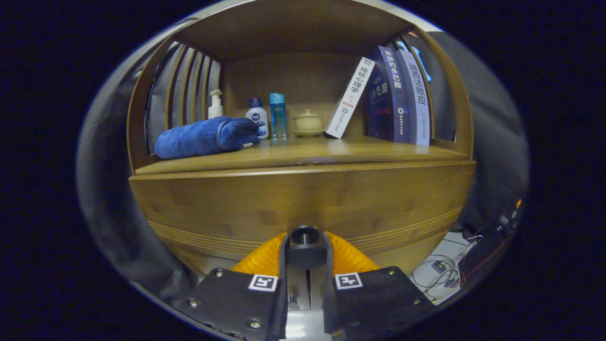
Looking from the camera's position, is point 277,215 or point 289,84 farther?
point 289,84

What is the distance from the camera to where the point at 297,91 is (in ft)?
1.35

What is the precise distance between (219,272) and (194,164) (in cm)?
13.4

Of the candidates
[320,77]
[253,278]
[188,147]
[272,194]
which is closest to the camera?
[253,278]

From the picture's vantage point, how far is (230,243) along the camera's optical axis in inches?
5.88

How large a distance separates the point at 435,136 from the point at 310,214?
0.30m

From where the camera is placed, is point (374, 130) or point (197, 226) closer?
point (197, 226)

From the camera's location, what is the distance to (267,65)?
36.7 centimetres

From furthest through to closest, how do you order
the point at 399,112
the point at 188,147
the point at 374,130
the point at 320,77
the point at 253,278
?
the point at 320,77, the point at 374,130, the point at 399,112, the point at 188,147, the point at 253,278

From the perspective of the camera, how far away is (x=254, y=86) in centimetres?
39.4

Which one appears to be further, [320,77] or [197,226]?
[320,77]

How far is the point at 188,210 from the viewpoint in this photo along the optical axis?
13.6 cm

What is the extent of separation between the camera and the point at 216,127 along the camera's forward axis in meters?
0.17

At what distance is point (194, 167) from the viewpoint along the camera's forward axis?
0.14 meters

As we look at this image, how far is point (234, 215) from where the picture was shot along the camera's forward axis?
0.458ft

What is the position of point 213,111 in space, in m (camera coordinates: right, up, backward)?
(-0.246, 0.199, -0.320)

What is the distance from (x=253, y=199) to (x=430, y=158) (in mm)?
209

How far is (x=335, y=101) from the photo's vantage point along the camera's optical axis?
1.406 feet

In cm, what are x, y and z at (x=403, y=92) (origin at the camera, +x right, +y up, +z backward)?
(19.2, 19.1, -21.7)

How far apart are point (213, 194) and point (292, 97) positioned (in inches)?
16.44

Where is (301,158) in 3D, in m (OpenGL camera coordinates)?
(-0.004, 0.019, -0.141)

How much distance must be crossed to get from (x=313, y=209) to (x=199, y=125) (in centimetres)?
20.6

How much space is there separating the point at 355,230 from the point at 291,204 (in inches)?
2.95
